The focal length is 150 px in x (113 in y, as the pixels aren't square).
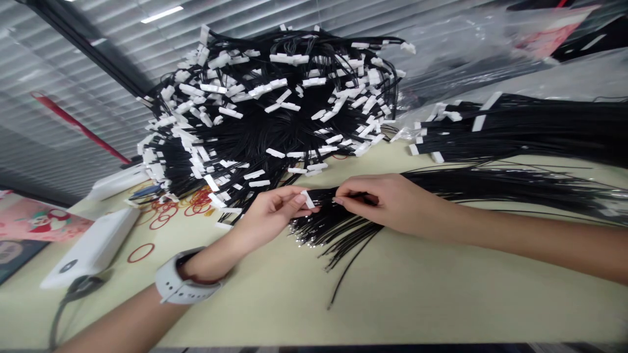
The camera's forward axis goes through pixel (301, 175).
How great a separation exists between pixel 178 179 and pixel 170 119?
198 mm

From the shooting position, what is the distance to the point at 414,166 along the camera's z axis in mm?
245

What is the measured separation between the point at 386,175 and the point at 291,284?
0.575 ft

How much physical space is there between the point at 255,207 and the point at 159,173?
29.5 centimetres

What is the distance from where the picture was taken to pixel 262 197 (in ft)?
0.594

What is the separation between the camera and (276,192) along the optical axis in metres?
0.187

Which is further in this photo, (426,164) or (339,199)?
(426,164)

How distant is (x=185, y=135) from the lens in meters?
0.213

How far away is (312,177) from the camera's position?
0.927ft

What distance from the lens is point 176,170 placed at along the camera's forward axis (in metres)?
0.349

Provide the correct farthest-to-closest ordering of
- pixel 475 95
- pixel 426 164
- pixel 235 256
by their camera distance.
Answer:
1. pixel 475 95
2. pixel 426 164
3. pixel 235 256

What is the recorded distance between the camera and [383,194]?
13.9 centimetres

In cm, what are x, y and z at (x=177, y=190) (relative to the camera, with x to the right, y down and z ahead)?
(-28.3, 4.4, 35.2)

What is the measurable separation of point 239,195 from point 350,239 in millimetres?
180

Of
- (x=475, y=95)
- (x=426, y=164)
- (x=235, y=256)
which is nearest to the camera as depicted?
(x=235, y=256)

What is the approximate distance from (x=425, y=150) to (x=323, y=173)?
0.568ft

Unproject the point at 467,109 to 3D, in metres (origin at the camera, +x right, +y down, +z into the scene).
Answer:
(0.273, -0.145, 0.255)

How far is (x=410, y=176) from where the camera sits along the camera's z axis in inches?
8.94

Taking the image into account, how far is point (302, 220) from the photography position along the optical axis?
21.3cm

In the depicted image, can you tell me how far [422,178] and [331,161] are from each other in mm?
149

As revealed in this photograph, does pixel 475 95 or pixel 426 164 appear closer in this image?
pixel 426 164

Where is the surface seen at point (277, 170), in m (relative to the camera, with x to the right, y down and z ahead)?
(-0.044, -0.011, 0.272)
